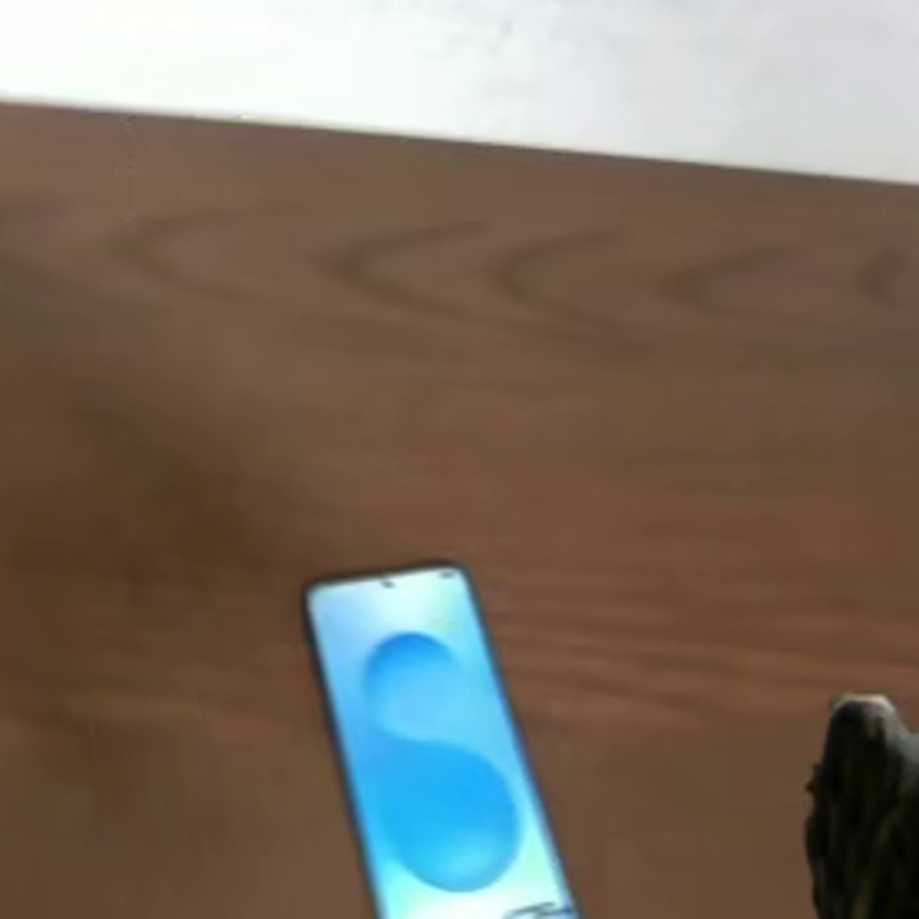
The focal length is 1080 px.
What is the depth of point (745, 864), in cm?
43.5
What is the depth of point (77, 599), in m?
0.442
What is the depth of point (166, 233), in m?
0.559
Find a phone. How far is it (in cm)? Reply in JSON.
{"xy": [474, 900], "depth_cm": 40.0}
